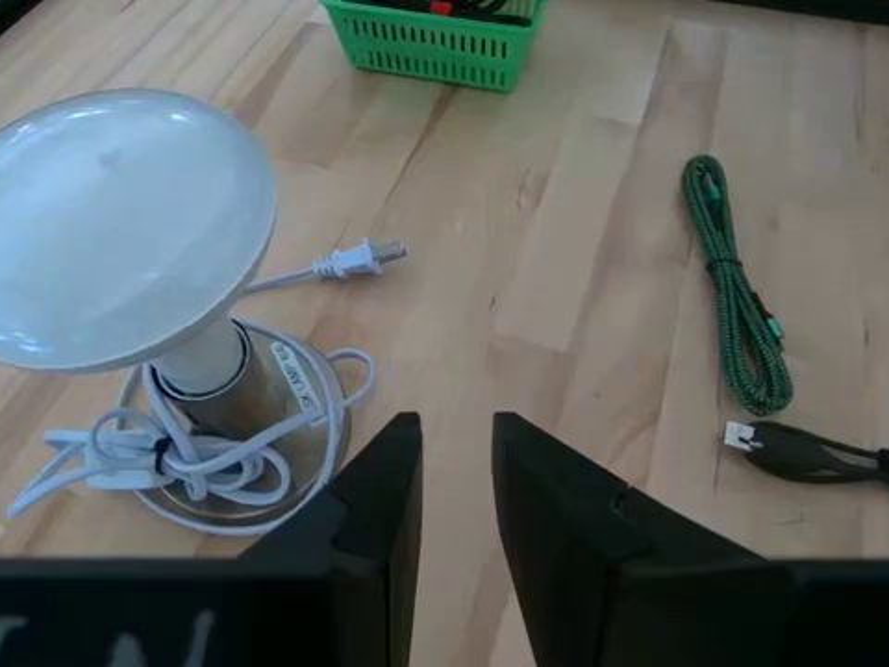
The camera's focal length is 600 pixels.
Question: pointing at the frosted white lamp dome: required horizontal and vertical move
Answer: 8.6 cm left, 3.0 cm up

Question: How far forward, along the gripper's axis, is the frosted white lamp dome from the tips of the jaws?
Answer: approx. 5.2 cm

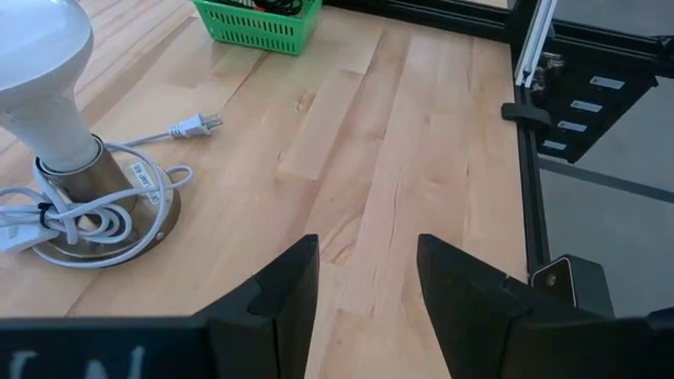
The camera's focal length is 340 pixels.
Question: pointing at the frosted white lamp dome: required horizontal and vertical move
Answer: 14.6 cm left, 7.4 cm up

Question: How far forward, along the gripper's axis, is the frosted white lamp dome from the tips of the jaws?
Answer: approx. 7.6 cm

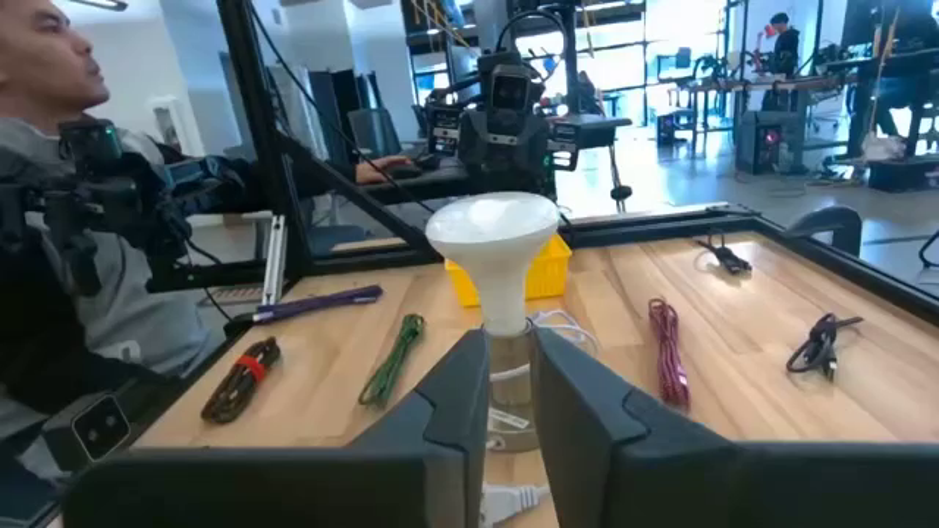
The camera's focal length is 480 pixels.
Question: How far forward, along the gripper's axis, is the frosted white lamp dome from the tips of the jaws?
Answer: approx. 20.1 cm

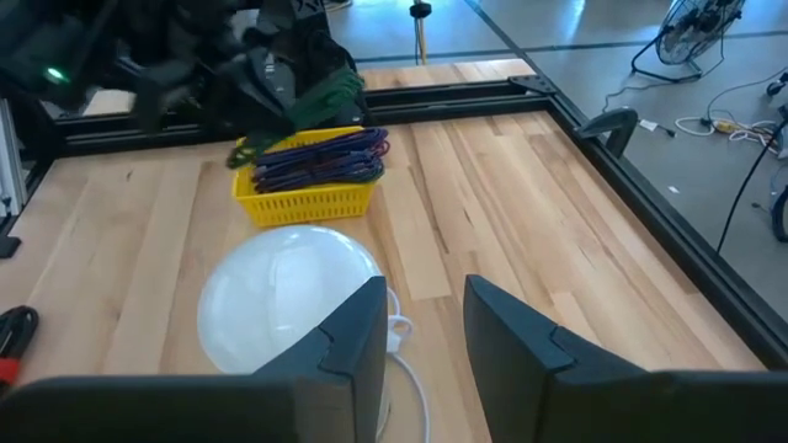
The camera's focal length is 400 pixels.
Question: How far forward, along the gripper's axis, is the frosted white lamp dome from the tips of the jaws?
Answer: approx. 8.5 cm

